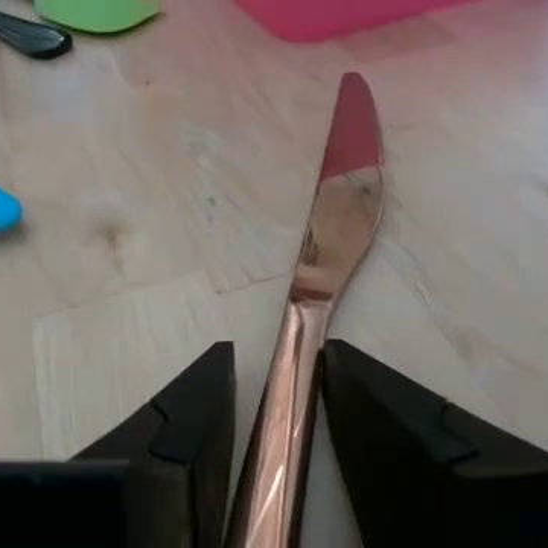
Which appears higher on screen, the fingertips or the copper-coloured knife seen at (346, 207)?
the copper-coloured knife seen at (346, 207)
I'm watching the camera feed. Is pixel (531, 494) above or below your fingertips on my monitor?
below
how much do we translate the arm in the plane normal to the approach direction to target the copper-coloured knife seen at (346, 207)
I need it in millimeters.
right 20 mm, up 27 mm
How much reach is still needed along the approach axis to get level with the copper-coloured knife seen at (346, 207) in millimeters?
32 mm
